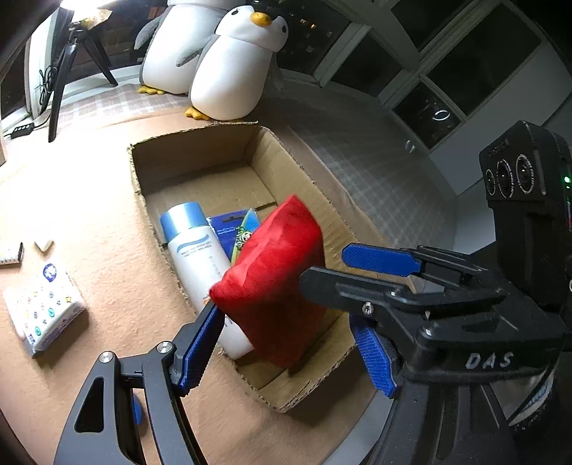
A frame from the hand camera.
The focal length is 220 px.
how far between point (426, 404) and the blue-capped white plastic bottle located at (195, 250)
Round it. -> It's about 18 cm.
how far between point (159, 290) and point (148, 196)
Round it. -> It's about 10 cm.
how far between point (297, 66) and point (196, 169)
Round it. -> It's about 66 cm.
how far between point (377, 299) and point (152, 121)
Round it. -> It's about 37 cm.
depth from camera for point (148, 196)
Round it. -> The camera is 20 cm from point (148, 196).
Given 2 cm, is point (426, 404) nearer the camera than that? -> no
